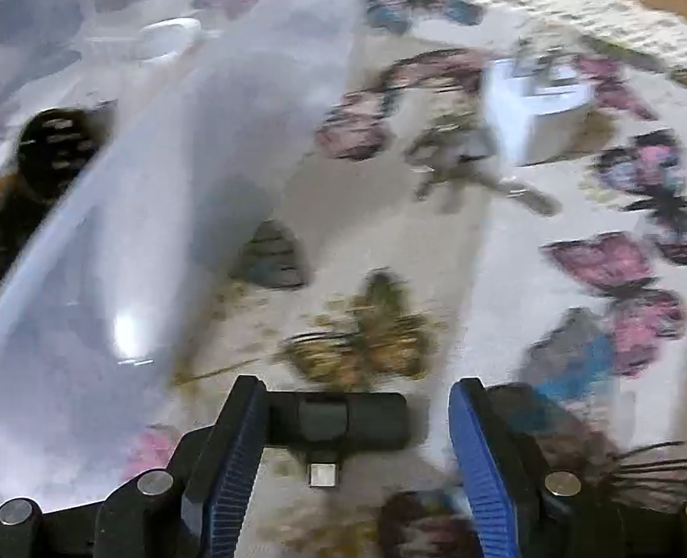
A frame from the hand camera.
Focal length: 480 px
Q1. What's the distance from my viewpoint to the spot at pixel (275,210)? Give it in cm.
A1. I'd estimate 16.6 cm.

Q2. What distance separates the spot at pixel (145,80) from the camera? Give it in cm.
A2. Its depth is about 15.7 cm.

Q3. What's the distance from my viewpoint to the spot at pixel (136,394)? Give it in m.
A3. Looks like 0.125 m.

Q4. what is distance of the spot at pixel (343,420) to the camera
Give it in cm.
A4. Looks like 11.7 cm.

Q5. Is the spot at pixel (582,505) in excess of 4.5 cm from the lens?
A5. Yes

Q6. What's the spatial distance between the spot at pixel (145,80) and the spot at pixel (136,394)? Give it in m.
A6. That's roughly 0.111 m.

